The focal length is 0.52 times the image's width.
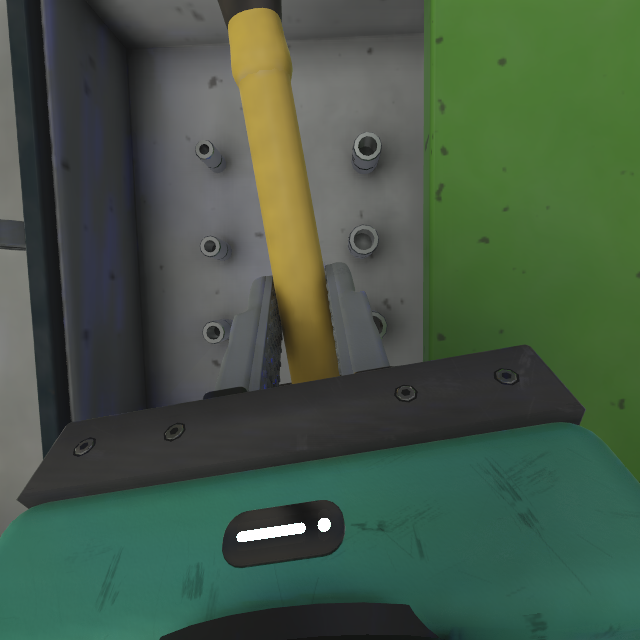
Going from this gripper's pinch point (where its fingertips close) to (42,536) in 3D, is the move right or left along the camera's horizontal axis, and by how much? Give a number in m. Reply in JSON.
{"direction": "left", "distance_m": 0.040}

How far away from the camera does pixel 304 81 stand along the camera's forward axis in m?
0.353

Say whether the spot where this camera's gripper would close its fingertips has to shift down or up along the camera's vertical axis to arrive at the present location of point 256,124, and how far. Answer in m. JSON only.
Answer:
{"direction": "up", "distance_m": 0.068}

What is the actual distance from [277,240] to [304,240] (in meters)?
0.012

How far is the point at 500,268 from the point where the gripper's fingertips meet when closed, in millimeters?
134

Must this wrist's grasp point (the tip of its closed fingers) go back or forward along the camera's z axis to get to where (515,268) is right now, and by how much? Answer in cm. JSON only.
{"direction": "forward", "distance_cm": 5.2}

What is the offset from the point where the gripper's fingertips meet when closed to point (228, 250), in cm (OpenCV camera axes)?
(-8.7, -5.7, 19.2)

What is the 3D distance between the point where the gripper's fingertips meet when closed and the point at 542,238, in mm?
159

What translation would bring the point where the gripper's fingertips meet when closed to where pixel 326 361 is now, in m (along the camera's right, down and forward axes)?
(0.011, 0.033, -0.018)

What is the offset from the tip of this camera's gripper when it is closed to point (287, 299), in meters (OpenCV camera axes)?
(-0.006, 0.007, -0.017)

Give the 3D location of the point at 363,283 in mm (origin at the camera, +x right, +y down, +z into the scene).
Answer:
(46, -39, 366)

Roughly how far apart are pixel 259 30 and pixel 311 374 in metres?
0.147

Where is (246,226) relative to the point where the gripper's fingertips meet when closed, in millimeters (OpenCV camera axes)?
(-70, -84, 203)

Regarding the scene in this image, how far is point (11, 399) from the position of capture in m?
1.109

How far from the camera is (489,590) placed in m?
0.043

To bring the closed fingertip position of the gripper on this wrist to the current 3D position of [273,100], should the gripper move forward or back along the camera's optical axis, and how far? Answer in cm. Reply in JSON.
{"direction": "back", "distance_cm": 1.8}

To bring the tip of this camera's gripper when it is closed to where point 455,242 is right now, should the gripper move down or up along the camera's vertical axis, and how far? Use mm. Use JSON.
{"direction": "up", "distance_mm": 33}

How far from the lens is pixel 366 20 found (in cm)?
32.7

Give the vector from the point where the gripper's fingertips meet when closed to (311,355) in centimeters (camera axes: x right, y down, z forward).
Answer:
(0.4, 3.0, -1.9)
